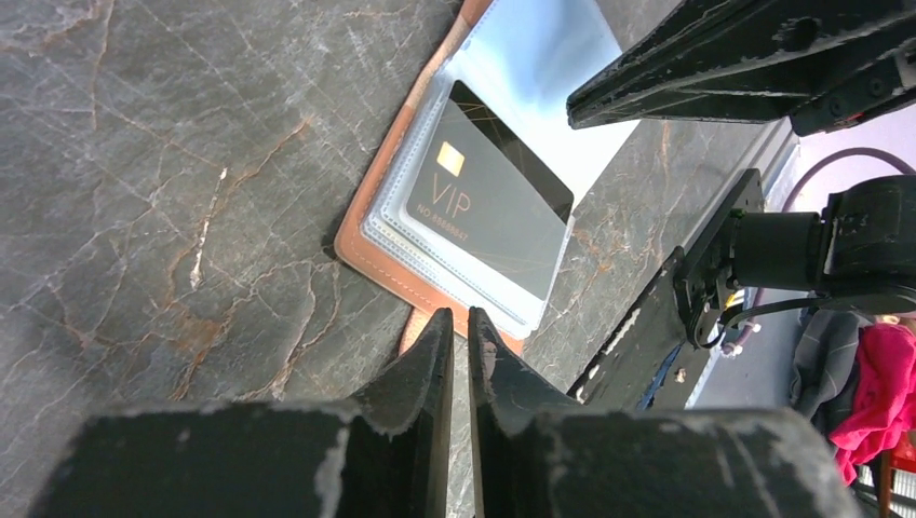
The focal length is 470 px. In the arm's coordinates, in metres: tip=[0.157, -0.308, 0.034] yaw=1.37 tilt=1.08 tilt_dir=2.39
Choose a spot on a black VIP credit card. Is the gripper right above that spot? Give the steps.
Black VIP credit card: at (490, 199)
Spot straight below the gripper: (405, 310)
Gap right in the picture ≈ 0.030 m
Gap up in the picture ≈ 0.041 m
Picture right, in the arm's axes = (cos(yaw), sin(yaw)) = (cos(1.37), sin(1.37)) = (0.199, 0.980)
Picture up, in the arm's axes = (-sin(yaw), cos(yaw)) = (-0.980, 0.199)
Move = gap right × picture right + gap up × picture up = 0.030 × (0.199, 0.980) + 0.041 × (-0.980, 0.199) = (-0.034, 0.038) m
New position = tip + move = (0.157, -0.308) + (-0.034, 0.038) = (0.123, -0.270) m
Distance to move = √((-0.034)² + 0.038²) = 0.051 m
Lined up (within 0.02 m)? 0.051 ≥ 0.02, so no
